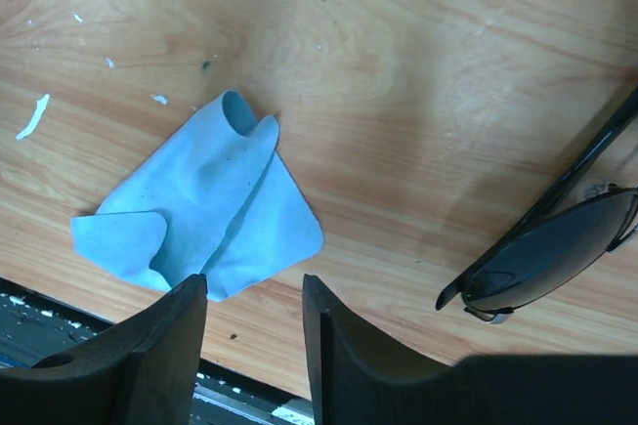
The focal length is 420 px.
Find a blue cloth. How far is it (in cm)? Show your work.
Location: (200, 214)
Edge pixels: (137, 285), (282, 160)
Size in the image = √((282 - 137)² + (285 - 160)²) = 191 px
Physical size ≈ 8.5 cm
Depth = focal length · physical size / size in the image = 420 · 8.5 / 191 = 18.7 cm
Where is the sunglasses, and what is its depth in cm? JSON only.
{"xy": [557, 243], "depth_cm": 12.7}
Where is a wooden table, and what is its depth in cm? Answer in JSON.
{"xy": [405, 97], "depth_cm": 15.0}
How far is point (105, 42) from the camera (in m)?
0.174
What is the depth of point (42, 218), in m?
0.227
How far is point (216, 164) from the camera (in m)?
0.170
